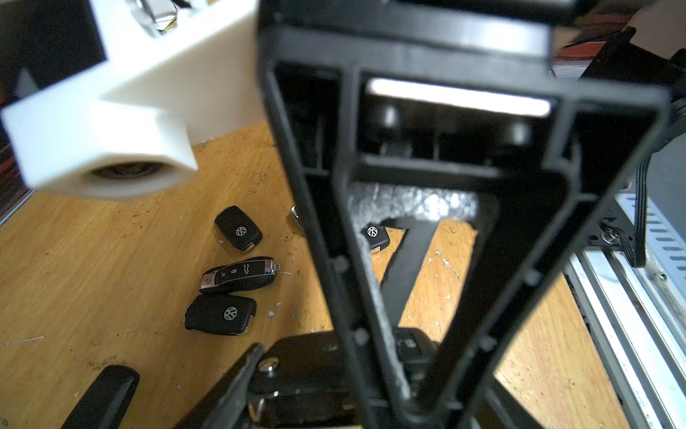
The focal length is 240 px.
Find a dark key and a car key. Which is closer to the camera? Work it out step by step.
Dark key: pixel (234, 224), depth ≈ 28.4 cm
Car key: pixel (248, 274), depth ≈ 24.6 cm
Comparison: 24.6 < 28.4
Closer: car key
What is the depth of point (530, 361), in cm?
21.7
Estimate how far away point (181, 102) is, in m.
0.065
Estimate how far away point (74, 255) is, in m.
0.289
